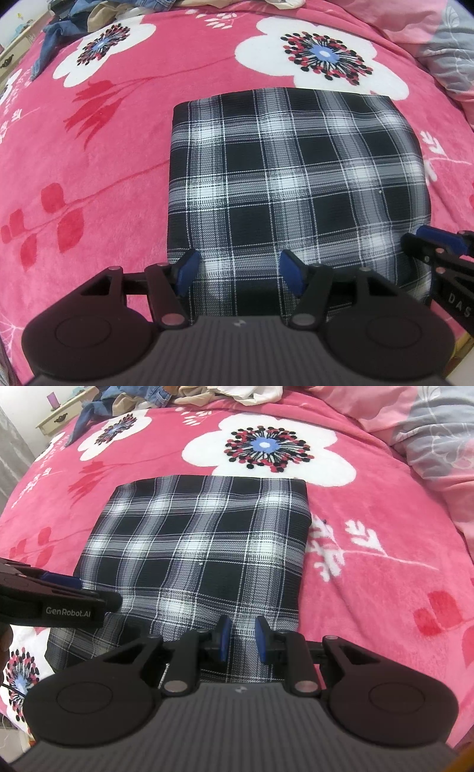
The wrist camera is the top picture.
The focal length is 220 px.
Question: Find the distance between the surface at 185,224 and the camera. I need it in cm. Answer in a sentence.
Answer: The depth of the surface at 185,224 is 16.9 cm.

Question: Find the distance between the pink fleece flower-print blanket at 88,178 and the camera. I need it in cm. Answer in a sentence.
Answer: The depth of the pink fleece flower-print blanket at 88,178 is 20.7 cm.

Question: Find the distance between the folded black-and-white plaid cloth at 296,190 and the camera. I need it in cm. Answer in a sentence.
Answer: The depth of the folded black-and-white plaid cloth at 296,190 is 16.9 cm.

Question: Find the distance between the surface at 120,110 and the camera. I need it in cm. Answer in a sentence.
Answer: The depth of the surface at 120,110 is 23.2 cm.

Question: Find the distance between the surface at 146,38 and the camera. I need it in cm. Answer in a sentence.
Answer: The depth of the surface at 146,38 is 27.7 cm.

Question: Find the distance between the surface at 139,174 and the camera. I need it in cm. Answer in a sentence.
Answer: The depth of the surface at 139,174 is 20.4 cm.

